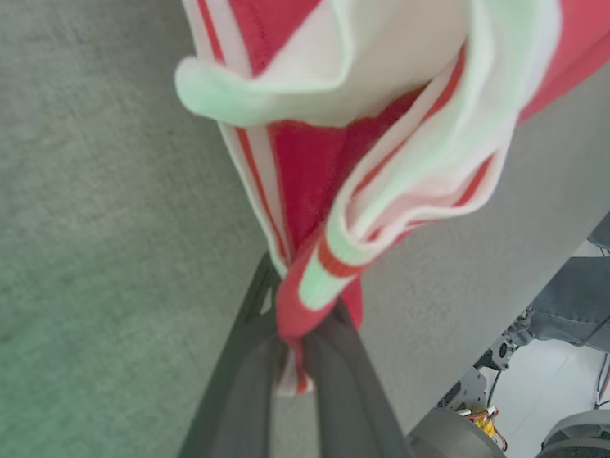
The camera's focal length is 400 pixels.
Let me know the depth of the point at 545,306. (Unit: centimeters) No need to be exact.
Around 84cm.
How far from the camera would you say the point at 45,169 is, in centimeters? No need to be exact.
I'd estimate 9cm.
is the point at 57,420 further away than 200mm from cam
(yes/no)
no
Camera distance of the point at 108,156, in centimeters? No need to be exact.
Estimated at 10cm.
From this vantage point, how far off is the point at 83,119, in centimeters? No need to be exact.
That's 9cm.
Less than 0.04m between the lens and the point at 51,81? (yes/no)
no
